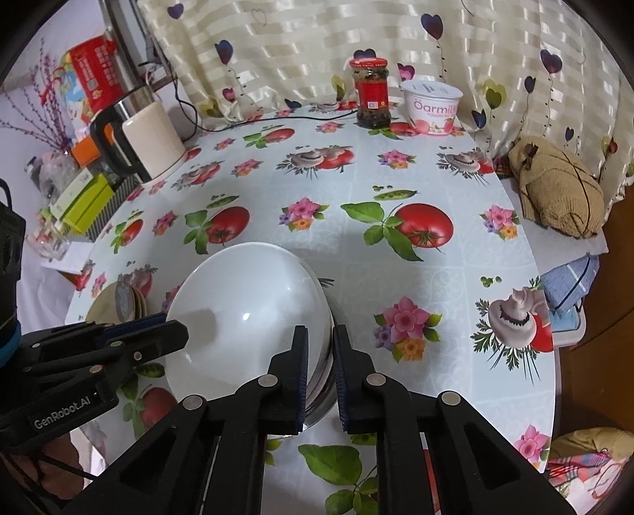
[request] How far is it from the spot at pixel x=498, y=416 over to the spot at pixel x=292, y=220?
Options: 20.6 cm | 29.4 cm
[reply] 29.4 cm
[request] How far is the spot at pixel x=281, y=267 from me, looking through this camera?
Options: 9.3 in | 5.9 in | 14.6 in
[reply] 5.9 in
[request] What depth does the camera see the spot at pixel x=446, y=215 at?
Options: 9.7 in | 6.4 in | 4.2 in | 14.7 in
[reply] 9.7 in
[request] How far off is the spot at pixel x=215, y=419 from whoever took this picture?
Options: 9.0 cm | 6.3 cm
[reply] 6.3 cm
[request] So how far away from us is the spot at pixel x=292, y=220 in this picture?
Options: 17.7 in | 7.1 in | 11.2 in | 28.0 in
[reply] 11.2 in
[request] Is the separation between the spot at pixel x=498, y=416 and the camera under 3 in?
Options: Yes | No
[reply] No
